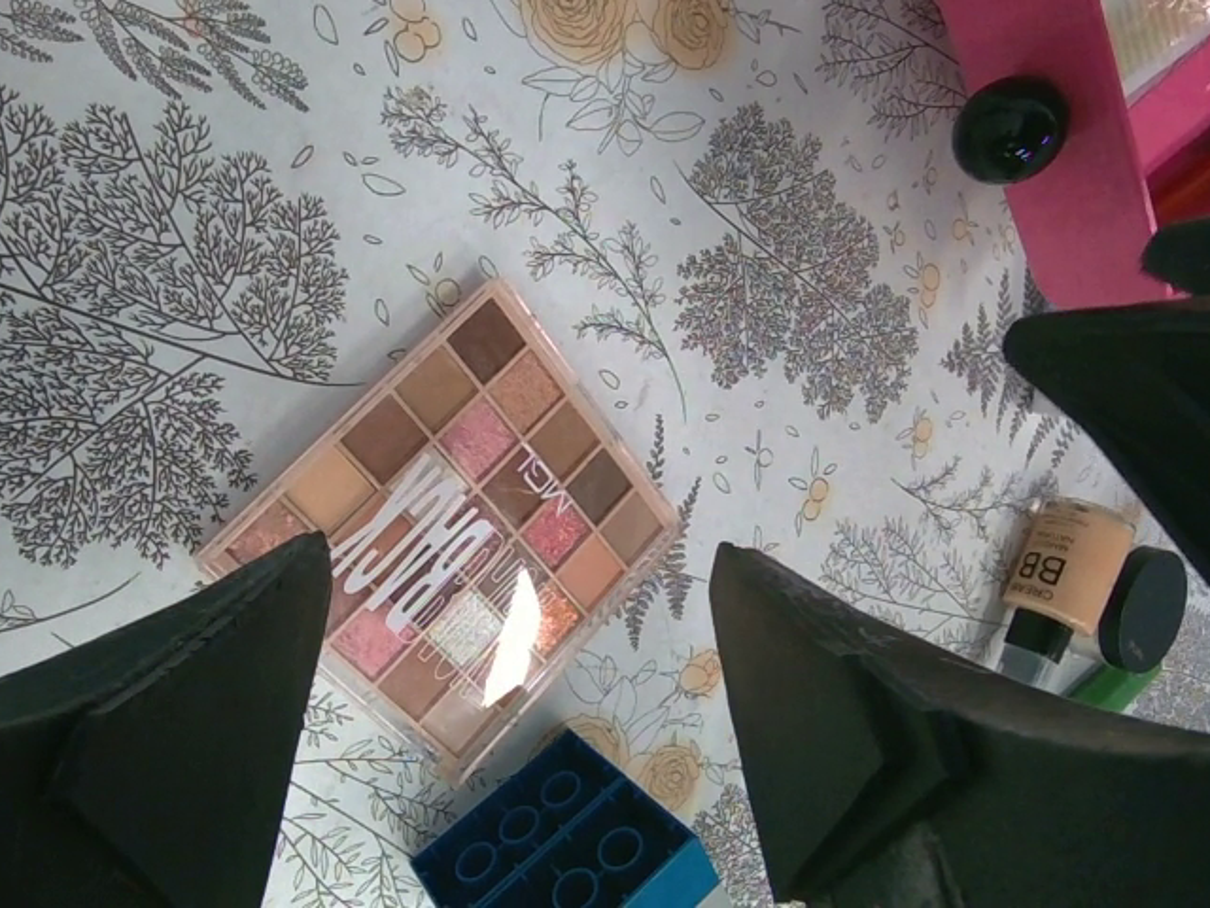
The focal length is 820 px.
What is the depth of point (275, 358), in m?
0.202
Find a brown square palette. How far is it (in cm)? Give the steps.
Location: (490, 511)
Opposite edges: (328, 670), (591, 406)
Span in pixels = sqrt((591 - 328)^2 + (670 - 406)^2) = 373 px
True span: about 10.4 cm
Depth = focal length * true span / span in pixels = 820 * 10.4 / 373 = 22.9 cm
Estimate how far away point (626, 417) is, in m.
0.256
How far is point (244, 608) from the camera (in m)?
0.107
